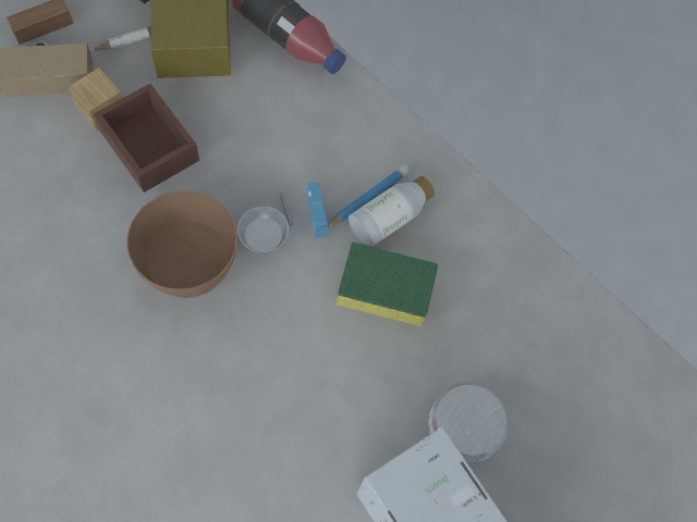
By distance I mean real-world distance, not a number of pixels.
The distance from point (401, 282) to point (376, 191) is 13.5cm.
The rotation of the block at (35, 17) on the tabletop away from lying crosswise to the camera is 30 degrees.
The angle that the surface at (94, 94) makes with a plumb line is 90 degrees.
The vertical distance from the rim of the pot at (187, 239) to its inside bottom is 5.5cm.
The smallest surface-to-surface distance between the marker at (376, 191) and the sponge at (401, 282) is 4.3cm.
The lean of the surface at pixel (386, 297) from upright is 90 degrees.
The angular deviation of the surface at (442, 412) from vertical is 89 degrees.
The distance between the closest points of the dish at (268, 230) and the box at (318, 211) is 3.0cm.
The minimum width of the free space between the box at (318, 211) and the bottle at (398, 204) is 2.8cm.
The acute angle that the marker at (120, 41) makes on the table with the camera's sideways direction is 25 degrees.
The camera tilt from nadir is 23 degrees.
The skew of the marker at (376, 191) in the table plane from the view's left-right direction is 40 degrees.
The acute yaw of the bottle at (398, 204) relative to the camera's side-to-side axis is 38 degrees.
